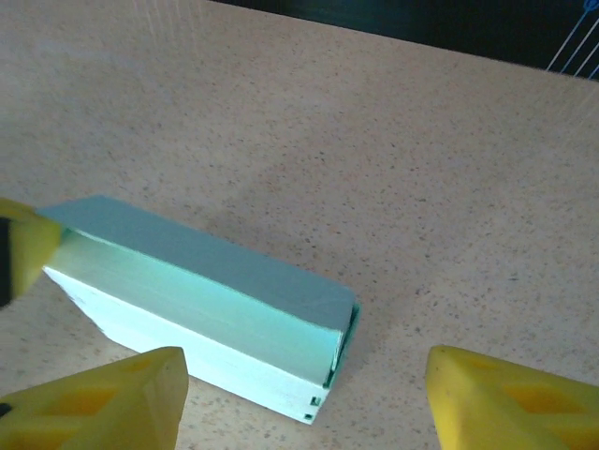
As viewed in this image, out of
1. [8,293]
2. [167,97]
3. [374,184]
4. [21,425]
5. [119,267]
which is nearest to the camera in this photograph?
[21,425]

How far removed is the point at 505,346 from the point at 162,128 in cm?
36.7

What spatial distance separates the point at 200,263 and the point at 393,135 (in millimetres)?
303

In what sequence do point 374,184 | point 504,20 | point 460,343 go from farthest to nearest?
point 504,20 > point 374,184 > point 460,343

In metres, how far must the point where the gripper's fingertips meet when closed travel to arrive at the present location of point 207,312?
0.080

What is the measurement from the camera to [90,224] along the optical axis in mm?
165

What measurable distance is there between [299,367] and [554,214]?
12.76 inches

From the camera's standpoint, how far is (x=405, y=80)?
0.456m

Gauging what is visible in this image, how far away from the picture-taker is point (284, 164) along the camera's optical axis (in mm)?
360

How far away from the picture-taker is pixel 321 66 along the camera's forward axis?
45.8 cm

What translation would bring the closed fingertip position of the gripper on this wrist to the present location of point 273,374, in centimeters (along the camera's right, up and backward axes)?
(-1.3, -3.0, -7.0)

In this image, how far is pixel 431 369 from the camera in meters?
0.091

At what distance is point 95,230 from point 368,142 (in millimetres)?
292

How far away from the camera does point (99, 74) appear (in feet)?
1.366

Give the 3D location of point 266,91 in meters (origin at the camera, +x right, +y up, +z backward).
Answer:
(-0.040, 0.158, -0.421)

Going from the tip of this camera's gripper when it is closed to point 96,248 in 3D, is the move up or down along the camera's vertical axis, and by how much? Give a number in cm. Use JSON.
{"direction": "up", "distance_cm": 2.5}

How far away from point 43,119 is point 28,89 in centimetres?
5.7

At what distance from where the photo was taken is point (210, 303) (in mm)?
163

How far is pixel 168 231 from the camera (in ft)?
0.569

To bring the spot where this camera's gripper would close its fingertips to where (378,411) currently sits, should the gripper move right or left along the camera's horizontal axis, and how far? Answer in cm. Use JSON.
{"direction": "right", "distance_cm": 5.0}

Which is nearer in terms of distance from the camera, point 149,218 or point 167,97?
point 149,218

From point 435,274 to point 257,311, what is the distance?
0.194 m

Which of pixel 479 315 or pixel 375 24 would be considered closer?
pixel 479 315

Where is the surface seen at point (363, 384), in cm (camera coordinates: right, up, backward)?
(4.3, -10.7, -25.1)

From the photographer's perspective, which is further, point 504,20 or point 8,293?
point 504,20

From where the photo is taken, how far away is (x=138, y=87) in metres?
0.408

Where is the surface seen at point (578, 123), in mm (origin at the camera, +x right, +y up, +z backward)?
(333, 126, -435)
